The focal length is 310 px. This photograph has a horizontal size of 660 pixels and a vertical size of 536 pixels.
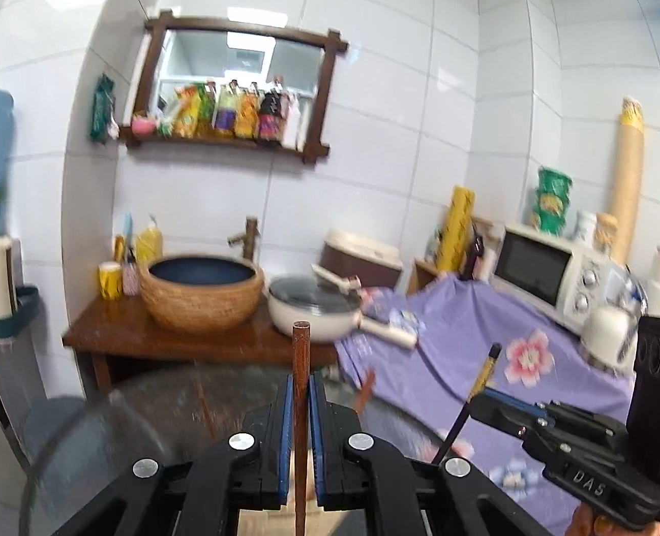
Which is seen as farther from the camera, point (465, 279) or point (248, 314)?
point (465, 279)

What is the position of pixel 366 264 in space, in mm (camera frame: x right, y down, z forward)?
(123, -13, 1054)

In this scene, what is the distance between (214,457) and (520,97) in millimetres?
1499

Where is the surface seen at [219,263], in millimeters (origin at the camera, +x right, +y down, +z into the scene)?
(-381, -20, 1039)

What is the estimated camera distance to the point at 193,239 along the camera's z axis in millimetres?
1092

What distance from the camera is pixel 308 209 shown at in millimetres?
1199

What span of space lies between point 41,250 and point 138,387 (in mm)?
492

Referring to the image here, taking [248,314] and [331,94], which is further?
[331,94]

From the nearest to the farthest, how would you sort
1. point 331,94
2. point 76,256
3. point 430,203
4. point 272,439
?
point 272,439, point 76,256, point 331,94, point 430,203

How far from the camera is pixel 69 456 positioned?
0.298 m

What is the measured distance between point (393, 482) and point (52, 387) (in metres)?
1.147

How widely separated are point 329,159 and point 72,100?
91.9 cm

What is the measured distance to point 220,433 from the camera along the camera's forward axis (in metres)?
0.477

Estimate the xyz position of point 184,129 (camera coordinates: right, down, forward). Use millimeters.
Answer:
(-471, -481, 895)

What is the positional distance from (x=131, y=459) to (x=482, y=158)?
5.218ft

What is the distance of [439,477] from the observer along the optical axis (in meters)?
0.063

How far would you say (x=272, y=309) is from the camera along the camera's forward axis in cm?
87.3

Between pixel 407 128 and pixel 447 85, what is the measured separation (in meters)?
0.346

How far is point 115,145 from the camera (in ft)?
2.846

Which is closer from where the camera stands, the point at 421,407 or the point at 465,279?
the point at 421,407

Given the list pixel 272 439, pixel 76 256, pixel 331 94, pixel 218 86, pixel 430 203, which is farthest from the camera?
pixel 430 203

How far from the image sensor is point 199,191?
105.2 centimetres

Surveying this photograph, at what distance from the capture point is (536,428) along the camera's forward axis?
5.48 inches
